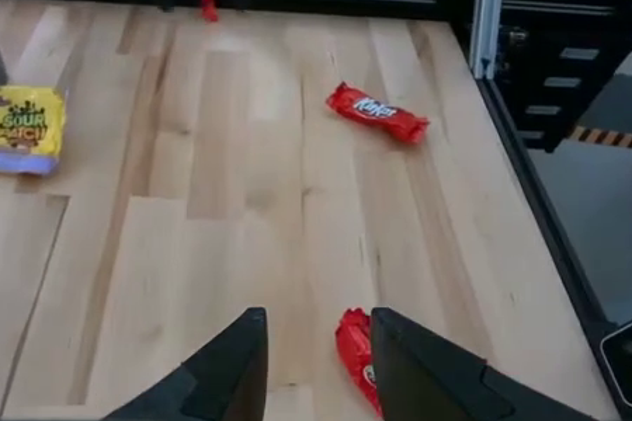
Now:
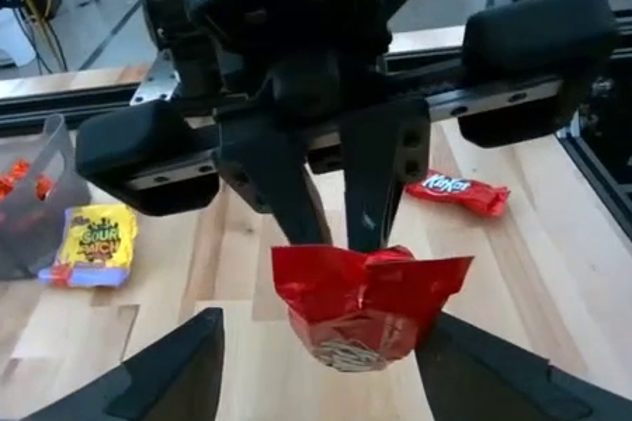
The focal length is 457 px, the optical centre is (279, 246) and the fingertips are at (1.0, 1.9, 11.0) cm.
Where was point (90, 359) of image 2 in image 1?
[19, 246]
